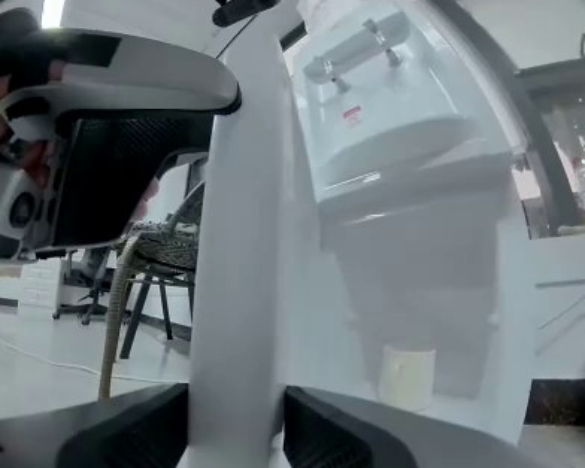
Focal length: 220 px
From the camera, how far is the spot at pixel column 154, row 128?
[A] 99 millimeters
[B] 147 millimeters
A
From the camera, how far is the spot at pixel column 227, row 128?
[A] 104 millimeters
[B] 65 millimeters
A
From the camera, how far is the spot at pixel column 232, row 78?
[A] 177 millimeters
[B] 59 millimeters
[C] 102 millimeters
C
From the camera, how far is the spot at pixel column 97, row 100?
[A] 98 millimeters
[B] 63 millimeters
B
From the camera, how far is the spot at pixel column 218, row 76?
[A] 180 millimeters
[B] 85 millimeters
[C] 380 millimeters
B
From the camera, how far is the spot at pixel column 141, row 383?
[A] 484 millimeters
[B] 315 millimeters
A
